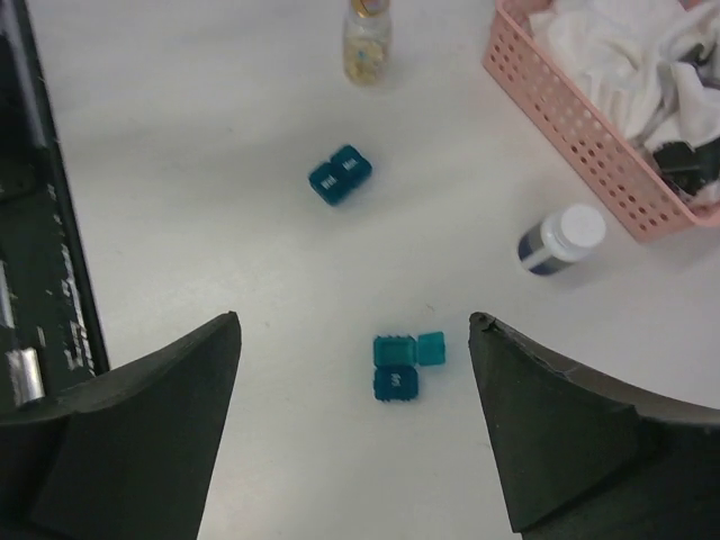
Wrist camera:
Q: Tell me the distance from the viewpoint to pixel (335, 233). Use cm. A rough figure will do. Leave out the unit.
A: 45
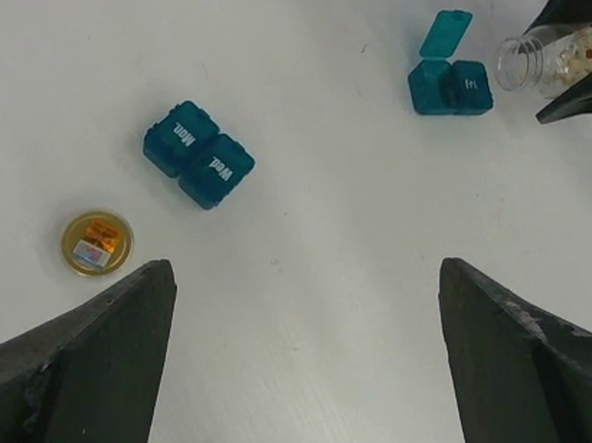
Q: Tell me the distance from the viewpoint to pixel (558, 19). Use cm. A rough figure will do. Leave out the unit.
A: 36
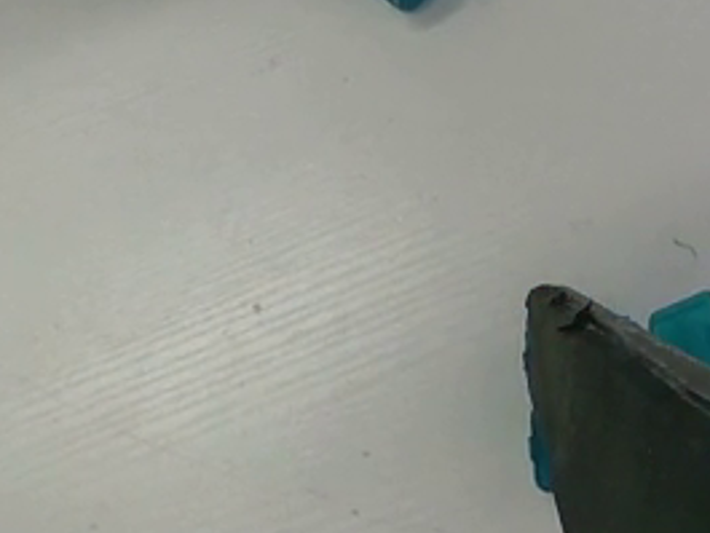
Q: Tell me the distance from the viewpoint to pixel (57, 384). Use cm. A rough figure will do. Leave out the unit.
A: 41
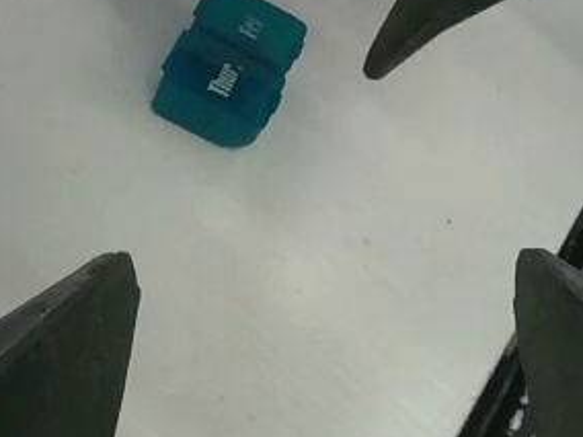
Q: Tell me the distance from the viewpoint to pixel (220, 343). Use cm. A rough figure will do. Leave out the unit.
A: 25
